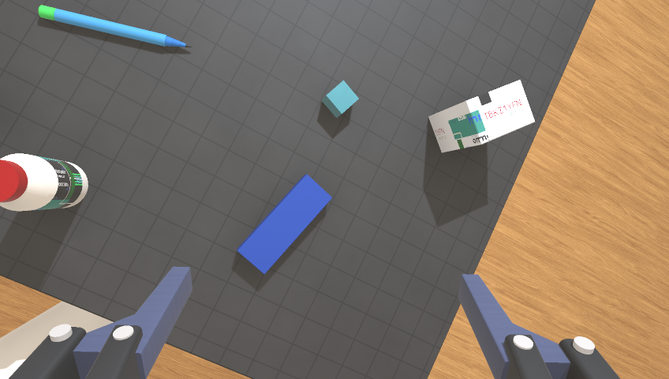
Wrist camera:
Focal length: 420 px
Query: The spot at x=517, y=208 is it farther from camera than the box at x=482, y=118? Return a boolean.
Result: True
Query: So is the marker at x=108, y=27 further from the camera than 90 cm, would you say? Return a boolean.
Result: False
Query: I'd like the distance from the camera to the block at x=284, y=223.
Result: Relative to the camera, the block at x=284, y=223 sits at a depth of 42.4 cm.
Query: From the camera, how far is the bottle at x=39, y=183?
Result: The bottle at x=39, y=183 is at a depth of 31.6 cm.
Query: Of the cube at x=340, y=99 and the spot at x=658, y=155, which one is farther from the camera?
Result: Comparing how far the spot at x=658, y=155 and the cube at x=340, y=99 are from the camera, the farther is the spot at x=658, y=155.
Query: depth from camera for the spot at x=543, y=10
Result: The camera sees the spot at x=543, y=10 at a depth of 51.7 cm.
